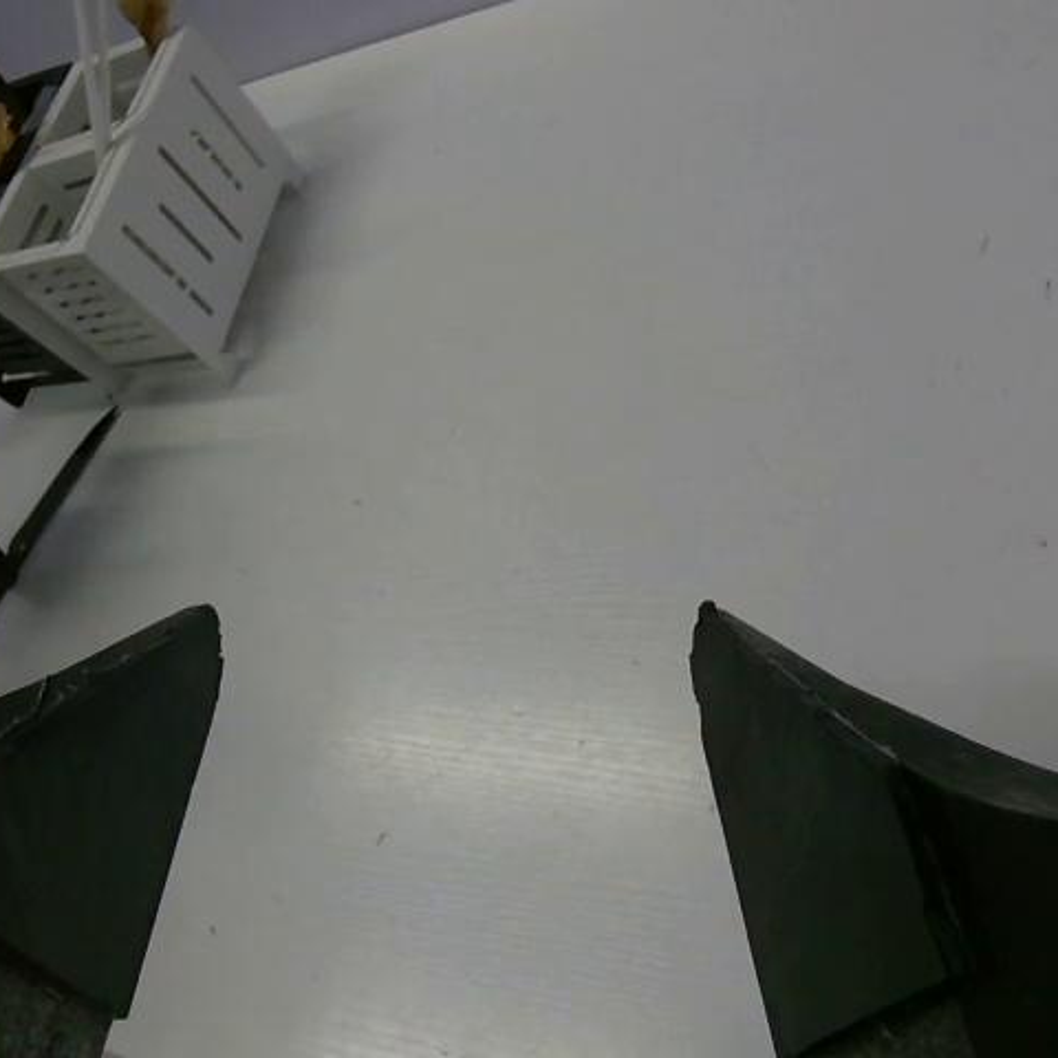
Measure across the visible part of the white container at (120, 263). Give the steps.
Real span ~ 21.8 cm
Edge pixels: (75, 366), (229, 74)
Span in the image = sqrt((229 - 75)**2 + (366 - 74)**2) = 330 px
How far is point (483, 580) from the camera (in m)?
0.42
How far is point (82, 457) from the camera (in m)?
0.59
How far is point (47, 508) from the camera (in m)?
0.58
